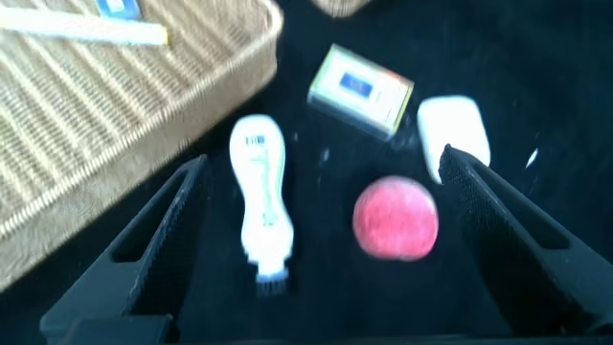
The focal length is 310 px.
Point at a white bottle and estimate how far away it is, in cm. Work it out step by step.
Location: (256, 138)
Opposite edges: (254, 115), (271, 293)
Apparent span = √((271 - 254)² + (293 - 115)²) = 179 px
Real span ≈ 15.0 cm
Distance = focal length · real span / apparent span = 310 · 15.0 / 179 = 26.0 cm
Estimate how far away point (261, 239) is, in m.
0.243
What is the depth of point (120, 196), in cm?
26.9
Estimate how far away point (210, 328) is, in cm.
25.0
